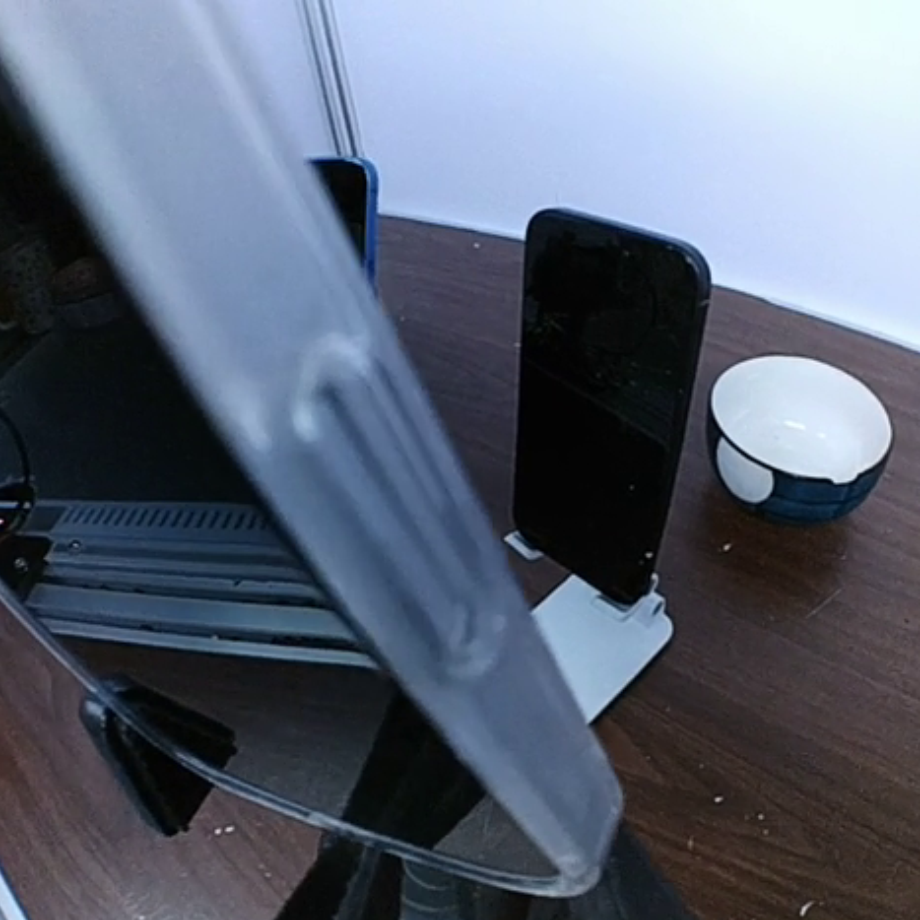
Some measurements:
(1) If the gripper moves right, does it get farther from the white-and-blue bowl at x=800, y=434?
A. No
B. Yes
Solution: A
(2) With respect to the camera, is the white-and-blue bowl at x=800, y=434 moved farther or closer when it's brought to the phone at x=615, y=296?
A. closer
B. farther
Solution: A
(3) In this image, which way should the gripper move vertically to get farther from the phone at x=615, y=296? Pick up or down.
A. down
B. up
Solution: A
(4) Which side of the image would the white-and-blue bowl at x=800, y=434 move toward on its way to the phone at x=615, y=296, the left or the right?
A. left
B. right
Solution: A
